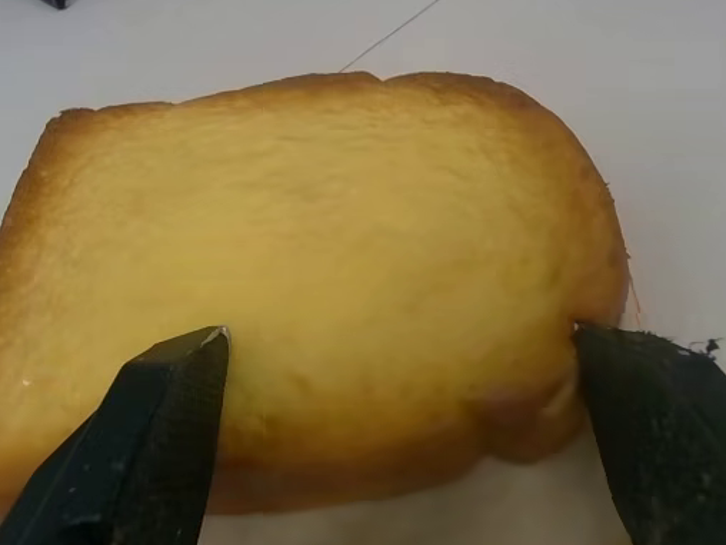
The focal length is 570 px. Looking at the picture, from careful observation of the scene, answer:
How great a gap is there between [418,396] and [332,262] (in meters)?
0.03

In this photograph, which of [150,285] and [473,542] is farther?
[150,285]

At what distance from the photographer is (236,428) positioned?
0.09m

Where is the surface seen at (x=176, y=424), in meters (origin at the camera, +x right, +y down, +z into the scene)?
(-0.025, 0.020, 0.074)

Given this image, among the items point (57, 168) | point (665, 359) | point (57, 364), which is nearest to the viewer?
point (665, 359)

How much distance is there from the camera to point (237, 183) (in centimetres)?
12.6

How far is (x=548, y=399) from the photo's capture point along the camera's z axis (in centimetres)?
9.2

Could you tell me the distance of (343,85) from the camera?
0.468 feet

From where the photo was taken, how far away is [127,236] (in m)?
0.12

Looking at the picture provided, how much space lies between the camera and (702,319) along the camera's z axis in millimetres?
124

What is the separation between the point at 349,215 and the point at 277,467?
51mm

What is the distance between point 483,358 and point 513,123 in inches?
2.26

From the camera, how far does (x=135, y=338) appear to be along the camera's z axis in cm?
10.6

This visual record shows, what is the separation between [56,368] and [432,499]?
0.07 meters

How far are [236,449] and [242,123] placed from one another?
81 mm

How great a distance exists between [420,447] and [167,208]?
0.08 metres

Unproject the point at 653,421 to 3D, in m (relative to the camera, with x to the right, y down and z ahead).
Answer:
(0.038, 0.020, 0.074)

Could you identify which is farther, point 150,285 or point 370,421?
point 150,285

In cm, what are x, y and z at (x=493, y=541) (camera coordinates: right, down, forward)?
(2.2, 4.5, 9.2)

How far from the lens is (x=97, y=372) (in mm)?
102

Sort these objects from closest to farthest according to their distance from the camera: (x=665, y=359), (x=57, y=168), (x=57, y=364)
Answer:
(x=665, y=359), (x=57, y=364), (x=57, y=168)

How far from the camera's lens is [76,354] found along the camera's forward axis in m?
0.11
